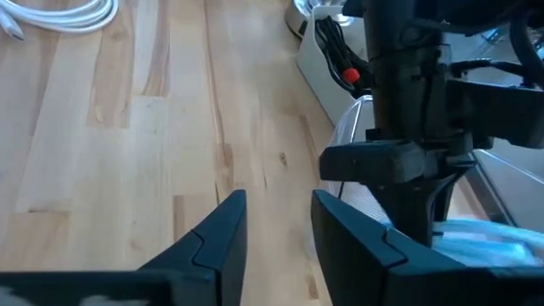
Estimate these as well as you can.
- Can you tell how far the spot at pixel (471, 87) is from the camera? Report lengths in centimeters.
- Approximately 20.8 cm
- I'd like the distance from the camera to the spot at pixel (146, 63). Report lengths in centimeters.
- Approximately 38.5 cm
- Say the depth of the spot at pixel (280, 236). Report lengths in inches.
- Approximately 12.5 in
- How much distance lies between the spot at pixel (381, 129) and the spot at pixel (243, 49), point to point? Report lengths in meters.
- Approximately 0.290 m
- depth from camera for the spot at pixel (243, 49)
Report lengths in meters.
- Approximately 0.457 m
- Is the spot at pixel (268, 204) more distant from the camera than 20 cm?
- Yes
